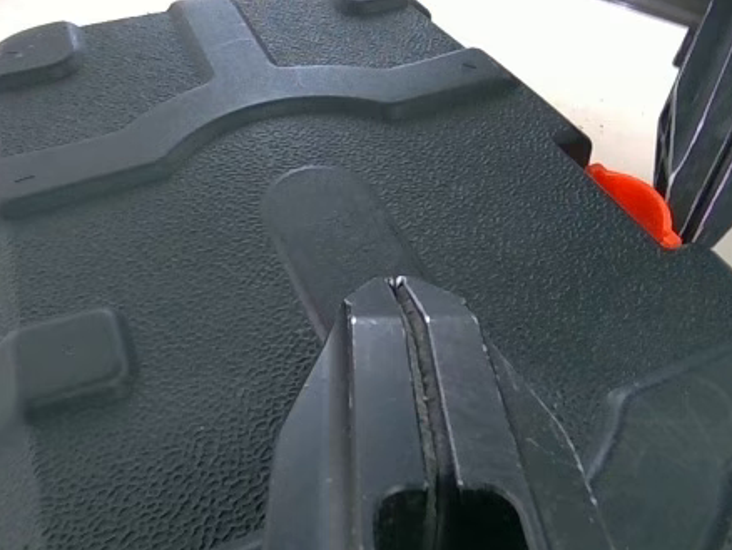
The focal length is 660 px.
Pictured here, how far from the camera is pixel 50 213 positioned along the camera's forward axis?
13.5cm

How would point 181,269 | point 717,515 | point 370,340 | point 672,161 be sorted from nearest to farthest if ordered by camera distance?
point 370,340, point 717,515, point 181,269, point 672,161

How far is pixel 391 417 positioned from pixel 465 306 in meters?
0.025

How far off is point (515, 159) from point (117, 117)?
0.312ft

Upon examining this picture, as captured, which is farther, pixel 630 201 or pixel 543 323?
pixel 630 201

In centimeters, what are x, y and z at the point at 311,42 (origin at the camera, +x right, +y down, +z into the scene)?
(-1.5, -6.5, 18.2)

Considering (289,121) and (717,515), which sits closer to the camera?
(717,515)

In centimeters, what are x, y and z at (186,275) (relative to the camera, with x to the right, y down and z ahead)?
(-3.4, 0.0, 12.5)

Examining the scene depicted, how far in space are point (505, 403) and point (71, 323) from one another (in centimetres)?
8.1

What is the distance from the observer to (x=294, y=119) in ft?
0.519

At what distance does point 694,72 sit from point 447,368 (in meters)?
0.123

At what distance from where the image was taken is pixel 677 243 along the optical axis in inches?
5.44

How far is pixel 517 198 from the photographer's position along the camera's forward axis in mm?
141

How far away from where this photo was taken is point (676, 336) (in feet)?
0.385

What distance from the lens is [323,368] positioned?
0.072 metres

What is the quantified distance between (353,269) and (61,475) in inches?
2.37

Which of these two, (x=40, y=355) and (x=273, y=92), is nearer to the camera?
(x=40, y=355)

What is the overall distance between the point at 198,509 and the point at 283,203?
6.5 centimetres

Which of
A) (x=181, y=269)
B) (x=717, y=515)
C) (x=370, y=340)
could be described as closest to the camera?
(x=370, y=340)

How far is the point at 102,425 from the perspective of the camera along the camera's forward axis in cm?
10.4

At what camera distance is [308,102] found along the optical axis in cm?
16.1

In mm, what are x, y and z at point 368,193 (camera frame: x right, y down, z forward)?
(0, -18, 142)

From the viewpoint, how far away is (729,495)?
0.328ft
